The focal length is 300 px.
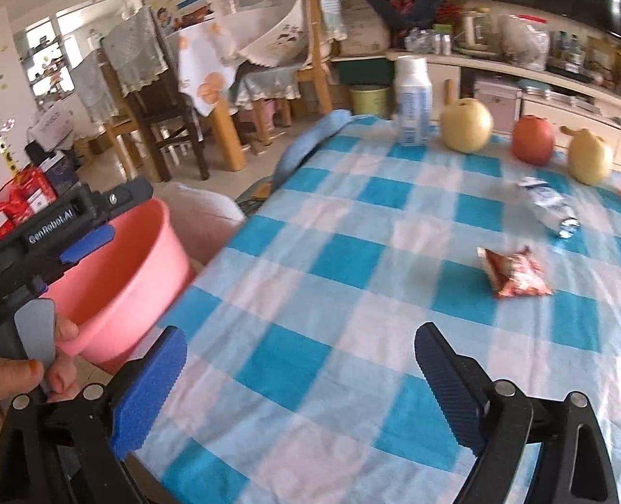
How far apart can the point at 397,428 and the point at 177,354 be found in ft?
0.463

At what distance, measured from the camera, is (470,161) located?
0.357 metres

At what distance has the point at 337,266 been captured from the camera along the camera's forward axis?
267 millimetres

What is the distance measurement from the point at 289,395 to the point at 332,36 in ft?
4.830

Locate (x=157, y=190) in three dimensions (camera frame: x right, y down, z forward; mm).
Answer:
(-865, -348, 1509)

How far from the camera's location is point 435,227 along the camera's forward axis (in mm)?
280

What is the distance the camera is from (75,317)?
0.296 meters

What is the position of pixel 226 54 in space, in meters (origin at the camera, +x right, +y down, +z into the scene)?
(-0.349, -0.829, 1.016)

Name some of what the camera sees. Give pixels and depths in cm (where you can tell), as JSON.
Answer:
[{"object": "basin", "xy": [126, 275]}, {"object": "TV cabinet", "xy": [588, 121]}, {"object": "red snack wrapper", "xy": [516, 273], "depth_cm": 19.1}, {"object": "crumpled blue-white wrapper", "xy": [545, 204], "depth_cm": 24.4}, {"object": "apple", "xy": [532, 139], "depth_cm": 30.7}, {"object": "milk carton", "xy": [412, 103], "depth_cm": 35.9}]

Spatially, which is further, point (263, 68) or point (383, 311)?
point (263, 68)

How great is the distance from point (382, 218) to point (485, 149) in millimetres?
237

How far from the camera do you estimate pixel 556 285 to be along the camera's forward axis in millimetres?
200

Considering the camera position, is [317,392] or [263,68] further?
[263,68]

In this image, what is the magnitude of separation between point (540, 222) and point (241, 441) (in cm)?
35.0

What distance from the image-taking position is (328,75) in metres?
1.318

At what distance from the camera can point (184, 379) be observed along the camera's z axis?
0.678ft

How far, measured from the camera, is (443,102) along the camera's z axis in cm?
114.9

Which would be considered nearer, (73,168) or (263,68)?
(263,68)
